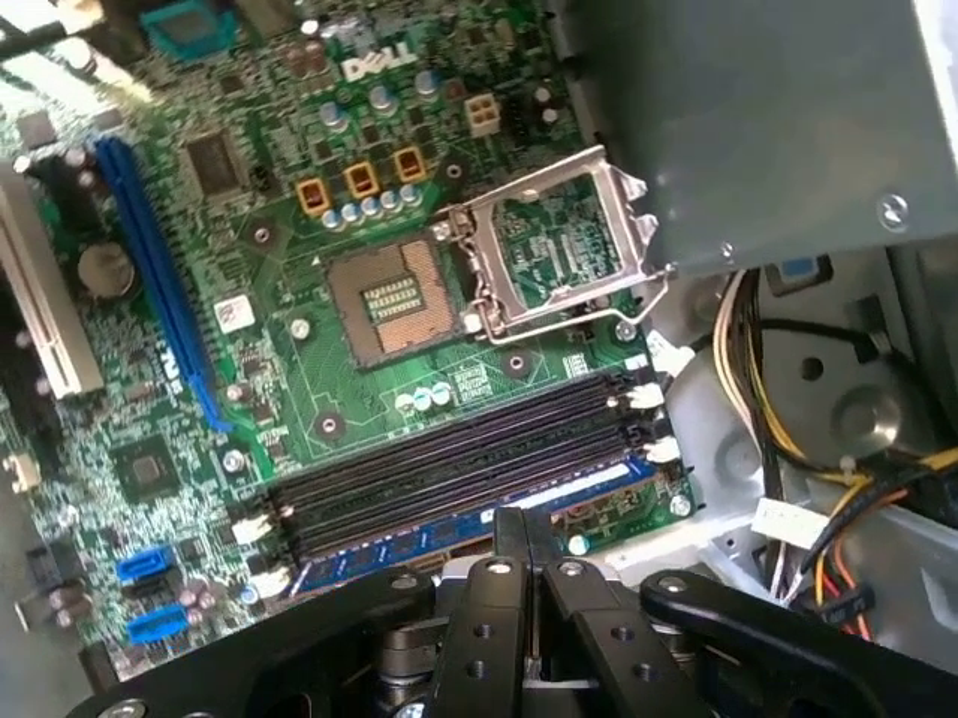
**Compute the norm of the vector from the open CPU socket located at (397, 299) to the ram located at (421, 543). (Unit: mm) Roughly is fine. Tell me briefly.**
Straight line: 88mm.

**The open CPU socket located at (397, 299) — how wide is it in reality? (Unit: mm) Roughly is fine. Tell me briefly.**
40mm, roughly.

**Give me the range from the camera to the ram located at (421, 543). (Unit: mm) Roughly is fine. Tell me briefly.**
About 204mm.

